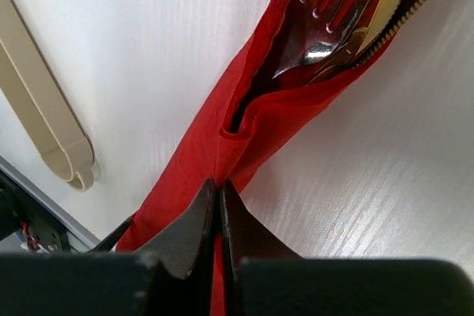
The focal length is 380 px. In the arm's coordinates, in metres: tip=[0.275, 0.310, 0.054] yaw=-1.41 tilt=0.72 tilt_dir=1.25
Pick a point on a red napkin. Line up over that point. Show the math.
Red napkin: pixel (286, 109)
Going straight down, the gripper lands at: (267, 143)
Error right in the picture ≈ 0.022 m
Error up in the picture ≈ 0.038 m
Picture right, in the arm's axes = (cos(yaw), sin(yaw)) = (cos(-1.41), sin(-1.41)) = (0.160, -0.987)
Picture up, in the arm's axes = (-sin(yaw), cos(yaw)) = (0.987, 0.160)
Move = error right × picture right + error up × picture up = 0.022 × (0.160, -0.987) + 0.038 × (0.987, 0.160) = (0.041, -0.016) m
Goal = tip + move = (0.275, 0.310) + (0.041, -0.016) = (0.316, 0.294) m
Distance to move = √(0.041² + (-0.016)²) = 0.044 m
Lined up already (within 0.02 m)? 0.044 ≥ 0.02, so no
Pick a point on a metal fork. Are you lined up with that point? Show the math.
Metal fork: pixel (330, 4)
Going straight down, the gripper lands at: (267, 143)
Error right in the picture ≈ 0.026 m
Error up in the picture ≈ 0.069 m
Picture right, in the arm's axes = (cos(yaw), sin(yaw)) = (cos(-1.41), sin(-1.41)) = (0.160, -0.987)
Picture up, in the arm's axes = (-sin(yaw), cos(yaw)) = (0.987, 0.160)
Move = error right × picture right + error up × picture up = 0.026 × (0.160, -0.987) + 0.069 × (0.987, 0.160) = (0.072, -0.015) m
Goal = tip + move = (0.275, 0.310) + (0.072, -0.015) = (0.347, 0.295) m
Distance to move = √(0.072² + (-0.015)²) = 0.074 m
Lined up (within 0.02 m)? 0.074 ≥ 0.02, so no
